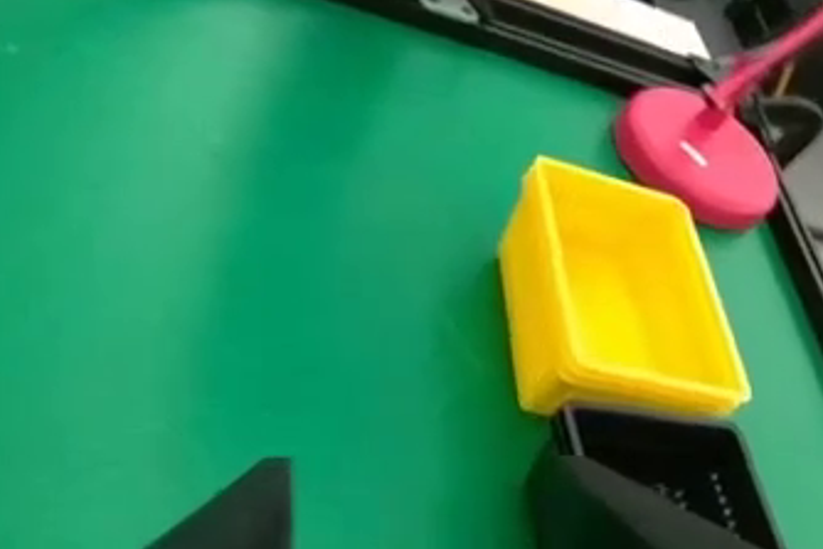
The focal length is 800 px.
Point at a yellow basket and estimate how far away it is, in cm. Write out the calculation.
Position in the image: (622, 338)
Endpoints: (503, 286), (713, 286)
Size in pixels = 713 - 503 = 210 px
Real size ≈ 11.8 cm
Depth = focal length * real size / size in pixels = 800 * 11.8 / 210 = 45.0 cm
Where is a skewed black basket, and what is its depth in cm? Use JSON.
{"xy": [681, 456], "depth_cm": 42.4}
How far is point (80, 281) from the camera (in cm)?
39.6
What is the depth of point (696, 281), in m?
0.461
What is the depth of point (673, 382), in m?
0.405
